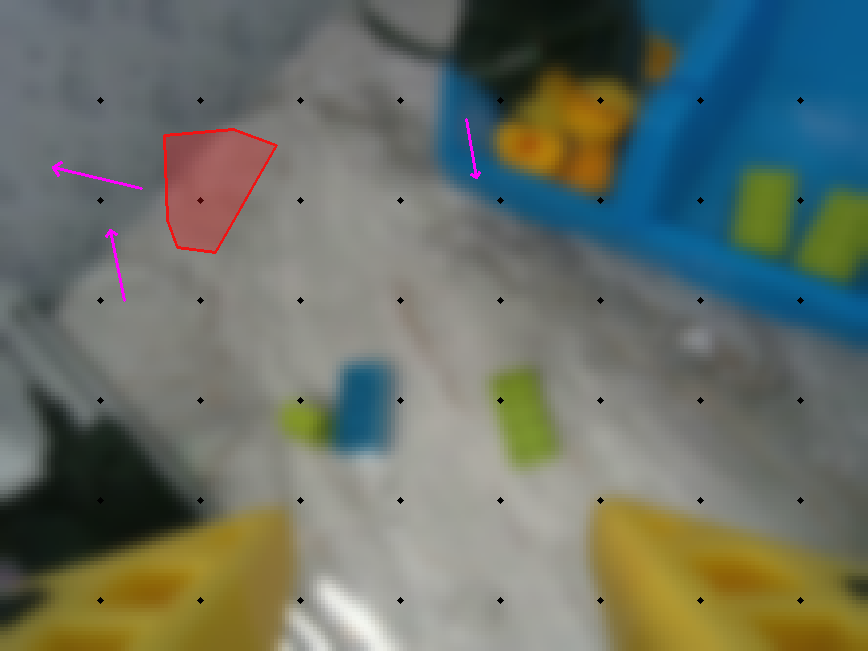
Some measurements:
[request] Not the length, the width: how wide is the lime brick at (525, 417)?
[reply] 3.1 cm
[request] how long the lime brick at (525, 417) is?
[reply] 6.2 cm
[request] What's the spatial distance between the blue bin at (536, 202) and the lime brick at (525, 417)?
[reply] 15.2 cm
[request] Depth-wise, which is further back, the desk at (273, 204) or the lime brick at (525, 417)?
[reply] The desk
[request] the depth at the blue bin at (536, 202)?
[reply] 37.9 cm
